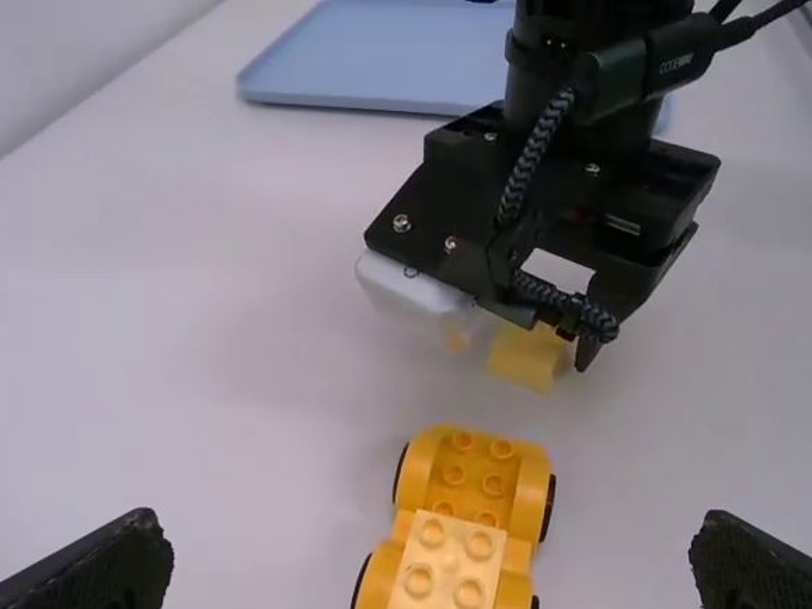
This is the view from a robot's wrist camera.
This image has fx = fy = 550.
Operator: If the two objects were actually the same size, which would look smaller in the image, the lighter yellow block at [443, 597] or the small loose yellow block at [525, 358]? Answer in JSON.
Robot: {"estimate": "the small loose yellow block"}
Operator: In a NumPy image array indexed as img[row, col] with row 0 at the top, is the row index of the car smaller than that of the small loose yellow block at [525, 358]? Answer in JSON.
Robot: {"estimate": "no"}
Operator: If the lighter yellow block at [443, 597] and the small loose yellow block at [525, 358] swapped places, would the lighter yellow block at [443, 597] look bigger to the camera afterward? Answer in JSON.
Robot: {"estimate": "no"}
